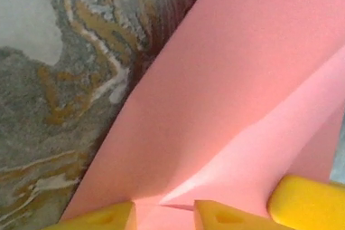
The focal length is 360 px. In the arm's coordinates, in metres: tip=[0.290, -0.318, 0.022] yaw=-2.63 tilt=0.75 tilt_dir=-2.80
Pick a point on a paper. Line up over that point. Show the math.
Paper: at (270, 50)
Where the gripper would land: (152, 211)
Offset right in the picture ≈ 0.045 m
Offset up in the picture ≈ 0.033 m
Picture right, in the arm's axes = (cos(yaw), sin(yaw)) = (cos(-2.63), sin(-2.63)) = (-0.872, -0.490)
Picture up, in the arm's axes = (-sin(yaw), cos(yaw)) = (0.490, -0.872)
Move = offset right × picture right + offset up × picture up = 0.045 × (-0.872, -0.490) + 0.033 × (0.490, -0.872) = (-0.023, -0.051) m
Goal = tip + move = (0.290, -0.318) + (-0.023, -0.051) = (0.267, -0.369) m
Distance to move = √((-0.023)² + (-0.051)²) = 0.056 m
Lined up already (within 0.02 m)? 0.056 ≥ 0.02, so no
